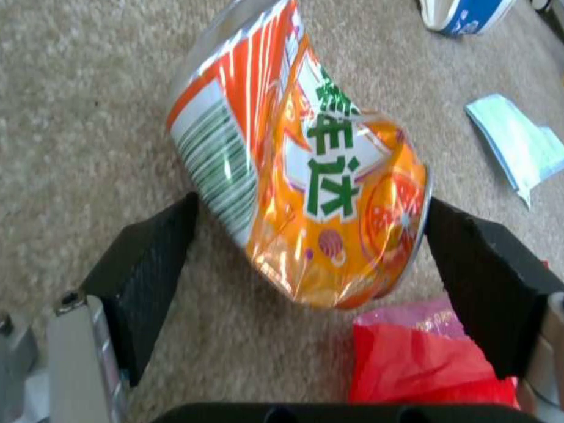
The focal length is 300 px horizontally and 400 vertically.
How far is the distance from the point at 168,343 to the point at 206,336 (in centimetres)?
1.3

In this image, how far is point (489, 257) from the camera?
88 mm

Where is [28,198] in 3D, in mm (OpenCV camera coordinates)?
(-79, -3, 92)

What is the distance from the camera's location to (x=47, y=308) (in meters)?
0.09

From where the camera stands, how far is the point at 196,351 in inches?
4.14

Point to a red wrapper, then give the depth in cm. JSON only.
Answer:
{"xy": [420, 362], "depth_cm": 12.5}

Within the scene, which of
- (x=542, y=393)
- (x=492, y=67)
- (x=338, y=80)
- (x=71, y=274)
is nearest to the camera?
(x=542, y=393)

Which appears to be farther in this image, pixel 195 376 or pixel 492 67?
pixel 492 67

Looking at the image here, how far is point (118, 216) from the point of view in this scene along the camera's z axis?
10.4 centimetres

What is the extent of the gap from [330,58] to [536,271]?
0.16m

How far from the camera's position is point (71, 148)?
0.337 ft

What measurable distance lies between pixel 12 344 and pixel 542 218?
46.0 centimetres

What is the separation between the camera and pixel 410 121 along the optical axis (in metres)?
0.24

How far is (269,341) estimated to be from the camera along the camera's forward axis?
0.396ft

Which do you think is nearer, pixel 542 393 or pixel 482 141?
pixel 542 393

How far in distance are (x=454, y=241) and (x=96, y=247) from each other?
0.12m

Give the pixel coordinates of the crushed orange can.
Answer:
(303, 173)

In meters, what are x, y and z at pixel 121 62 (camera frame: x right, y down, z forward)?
(-0.066, -0.046, 0.121)

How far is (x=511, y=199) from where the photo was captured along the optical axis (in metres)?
0.31
